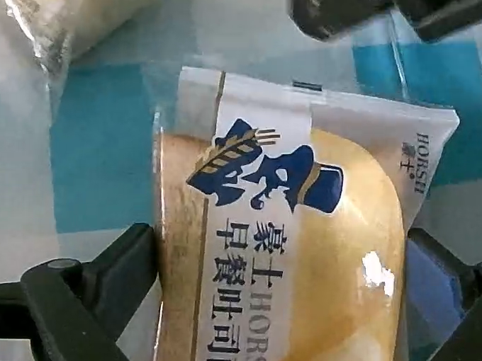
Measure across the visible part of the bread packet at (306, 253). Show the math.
Physical span ≈ 6.0 cm
Edges: (159, 229), (403, 270)
Span in pixels = √((403 - 159)² + (270 - 229)²) = 247 px
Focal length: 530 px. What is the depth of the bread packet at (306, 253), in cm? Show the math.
Depth = focal length × physical span / span in pixels = 530 × 6.0 / 247 = 12.9 cm
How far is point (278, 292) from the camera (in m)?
0.12
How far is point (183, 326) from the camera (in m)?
0.12
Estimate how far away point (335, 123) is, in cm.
13.0
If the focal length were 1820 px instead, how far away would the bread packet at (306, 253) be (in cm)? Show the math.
Depth = focal length × physical span / span in pixels = 1820 × 6.0 / 247 = 44.2 cm
